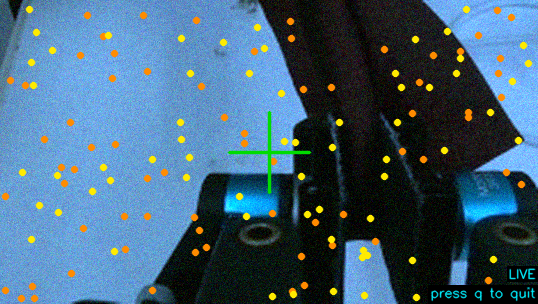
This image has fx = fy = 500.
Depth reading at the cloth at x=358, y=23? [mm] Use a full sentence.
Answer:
The picture puts the cloth at x=358, y=23 at a depth of 111 mm.
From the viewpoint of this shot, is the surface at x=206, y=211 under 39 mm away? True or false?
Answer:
False.
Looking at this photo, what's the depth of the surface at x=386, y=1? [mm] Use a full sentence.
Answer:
Relative to the camera, the surface at x=386, y=1 sits at a depth of 107 mm.
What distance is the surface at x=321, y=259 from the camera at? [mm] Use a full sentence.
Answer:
From the viewpoint of this photo, the surface at x=321, y=259 is 79 mm away.
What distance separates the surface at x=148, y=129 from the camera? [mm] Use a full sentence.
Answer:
The surface at x=148, y=129 is at a depth of 323 mm.
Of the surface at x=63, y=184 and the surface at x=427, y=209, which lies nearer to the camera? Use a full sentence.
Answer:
Comparing how far the surface at x=63, y=184 and the surface at x=427, y=209 are from the camera, the nearer is the surface at x=427, y=209.
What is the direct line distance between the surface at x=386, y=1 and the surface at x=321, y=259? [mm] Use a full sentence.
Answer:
In the real scene, the surface at x=386, y=1 and the surface at x=321, y=259 are separated by 60 mm, point to point.
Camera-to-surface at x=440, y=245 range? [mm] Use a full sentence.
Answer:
From where the picture was taken, the surface at x=440, y=245 is about 78 mm away.
